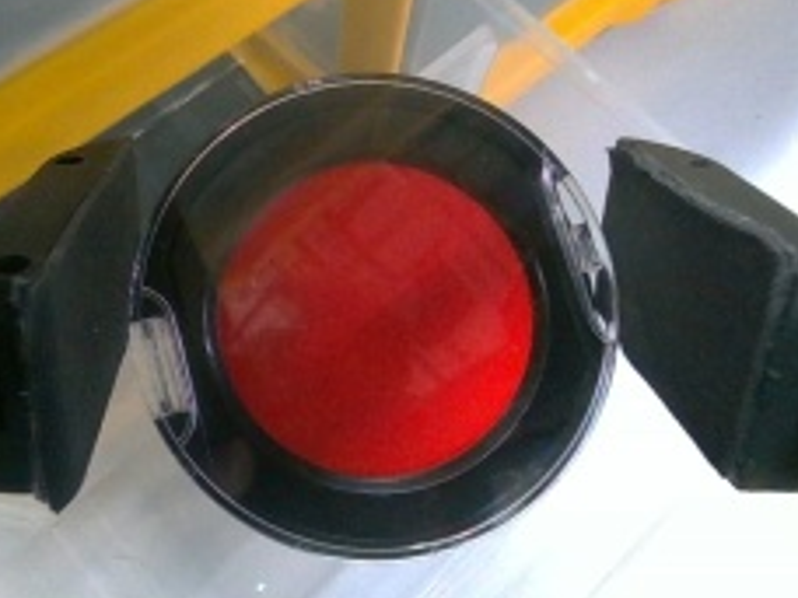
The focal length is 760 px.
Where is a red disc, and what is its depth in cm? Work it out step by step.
Location: (376, 299)
Edge pixels: (263, 208), (488, 433)
Apparent size = √((488 − 263)² + (433 − 208)²) = 318 px
Physical size ≈ 3.6 cm
Distance = focal length × physical size ÷ apparent size = 760 × 3.6 ÷ 318 = 8.6 cm
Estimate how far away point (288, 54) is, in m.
0.20
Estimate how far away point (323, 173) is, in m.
0.09
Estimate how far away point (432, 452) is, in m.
0.08
